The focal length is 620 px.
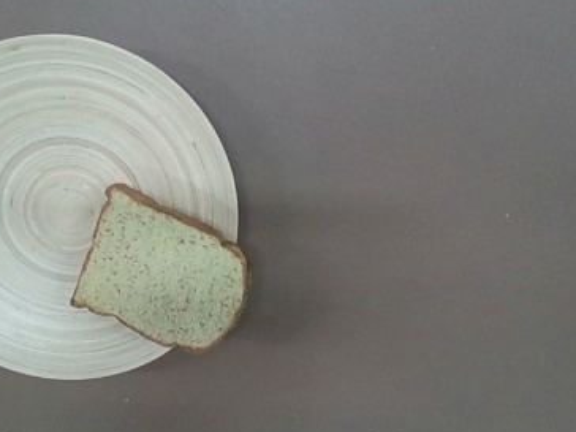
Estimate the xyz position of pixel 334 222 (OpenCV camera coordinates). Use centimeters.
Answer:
(4.1, 0.6, 56.0)

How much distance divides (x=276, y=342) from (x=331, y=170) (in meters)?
0.17

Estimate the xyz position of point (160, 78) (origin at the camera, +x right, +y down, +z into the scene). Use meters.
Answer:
(-0.101, -0.108, 0.477)

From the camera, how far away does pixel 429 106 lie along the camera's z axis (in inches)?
21.38

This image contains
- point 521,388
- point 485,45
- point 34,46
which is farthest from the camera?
point 521,388

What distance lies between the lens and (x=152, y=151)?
0.51m

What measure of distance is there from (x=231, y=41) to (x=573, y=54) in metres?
0.29

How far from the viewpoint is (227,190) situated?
1.664 feet

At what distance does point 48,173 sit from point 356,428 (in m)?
0.38

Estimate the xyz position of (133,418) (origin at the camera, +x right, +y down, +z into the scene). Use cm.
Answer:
(-15.2, 19.9, 59.0)

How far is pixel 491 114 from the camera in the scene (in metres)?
0.55

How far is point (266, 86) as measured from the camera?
1.724ft

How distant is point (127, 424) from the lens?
591mm

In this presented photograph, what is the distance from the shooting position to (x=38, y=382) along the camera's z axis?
572mm

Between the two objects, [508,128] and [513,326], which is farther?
[513,326]

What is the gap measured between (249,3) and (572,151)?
312 millimetres

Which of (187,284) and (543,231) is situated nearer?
(187,284)

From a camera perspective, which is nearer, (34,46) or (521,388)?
(34,46)

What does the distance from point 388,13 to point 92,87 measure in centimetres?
25.2

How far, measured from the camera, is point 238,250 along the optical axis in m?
0.50

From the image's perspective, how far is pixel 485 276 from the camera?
0.59m

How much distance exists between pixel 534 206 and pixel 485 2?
0.19 m

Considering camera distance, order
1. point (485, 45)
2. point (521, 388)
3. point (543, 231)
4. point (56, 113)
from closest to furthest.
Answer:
1. point (56, 113)
2. point (485, 45)
3. point (543, 231)
4. point (521, 388)
